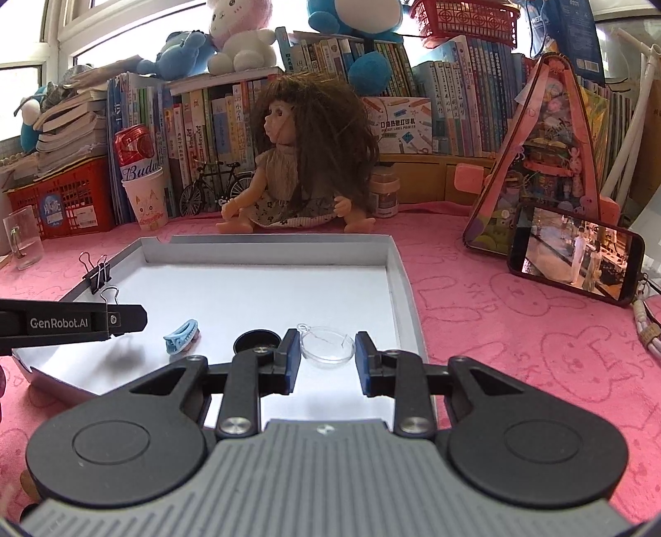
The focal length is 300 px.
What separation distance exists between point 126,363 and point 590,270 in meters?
0.437

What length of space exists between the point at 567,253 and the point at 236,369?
0.330 metres

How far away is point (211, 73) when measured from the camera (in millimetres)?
463

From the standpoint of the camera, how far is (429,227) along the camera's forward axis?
0.421 metres

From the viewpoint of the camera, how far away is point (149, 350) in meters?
0.204

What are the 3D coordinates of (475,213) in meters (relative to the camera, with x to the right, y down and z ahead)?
(0.172, -0.057, 0.325)

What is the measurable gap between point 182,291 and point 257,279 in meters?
0.079

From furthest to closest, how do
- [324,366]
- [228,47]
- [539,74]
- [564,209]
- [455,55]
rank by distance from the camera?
[228,47]
[455,55]
[564,209]
[539,74]
[324,366]

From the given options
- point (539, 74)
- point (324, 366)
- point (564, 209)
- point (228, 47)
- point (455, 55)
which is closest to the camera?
point (324, 366)

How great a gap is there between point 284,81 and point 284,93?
0.017 m

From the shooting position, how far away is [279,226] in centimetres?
41.8

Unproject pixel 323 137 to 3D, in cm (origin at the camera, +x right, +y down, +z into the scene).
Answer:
(-0.4, -15.4, 35.7)

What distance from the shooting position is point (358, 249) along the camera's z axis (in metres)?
0.313

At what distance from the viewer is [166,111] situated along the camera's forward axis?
46.1cm

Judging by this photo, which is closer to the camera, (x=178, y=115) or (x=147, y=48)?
(x=178, y=115)

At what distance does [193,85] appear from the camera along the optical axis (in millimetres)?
442

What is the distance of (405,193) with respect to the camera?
0.487m

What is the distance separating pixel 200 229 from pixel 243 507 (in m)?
0.474

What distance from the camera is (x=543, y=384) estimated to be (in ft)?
0.523

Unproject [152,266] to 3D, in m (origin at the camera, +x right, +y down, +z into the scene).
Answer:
(-0.210, 0.004, 0.331)

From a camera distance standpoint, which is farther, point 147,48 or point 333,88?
point 147,48

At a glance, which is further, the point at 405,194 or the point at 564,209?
the point at 405,194

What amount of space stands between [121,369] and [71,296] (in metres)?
0.108
